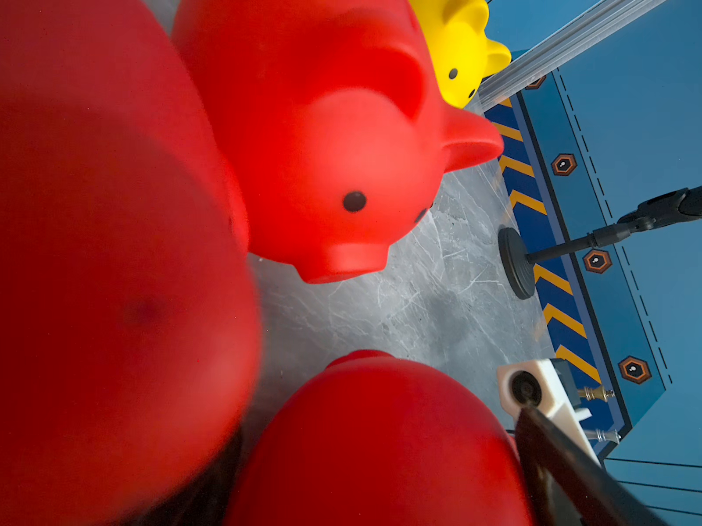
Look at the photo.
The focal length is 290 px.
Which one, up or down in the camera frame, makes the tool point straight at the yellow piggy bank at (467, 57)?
It's up.

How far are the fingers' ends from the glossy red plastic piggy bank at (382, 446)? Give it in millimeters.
It's 24 millimeters.

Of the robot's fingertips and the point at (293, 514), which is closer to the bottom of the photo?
The point at (293, 514) is closer to the bottom edge than the robot's fingertips.

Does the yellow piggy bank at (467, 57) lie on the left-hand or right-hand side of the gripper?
Right for the yellow piggy bank at (467, 57).

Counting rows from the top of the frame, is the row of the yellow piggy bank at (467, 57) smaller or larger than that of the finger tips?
The row number is smaller for the yellow piggy bank at (467, 57).

